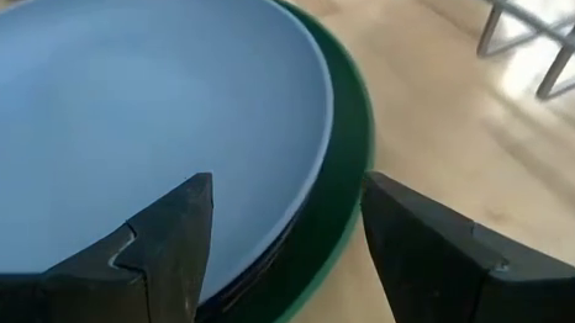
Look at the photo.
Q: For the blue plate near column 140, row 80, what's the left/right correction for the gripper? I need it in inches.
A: left by 2.9
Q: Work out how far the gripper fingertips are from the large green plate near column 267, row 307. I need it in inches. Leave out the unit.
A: 1.6
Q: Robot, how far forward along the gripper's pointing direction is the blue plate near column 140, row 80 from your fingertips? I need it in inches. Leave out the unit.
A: 4.2
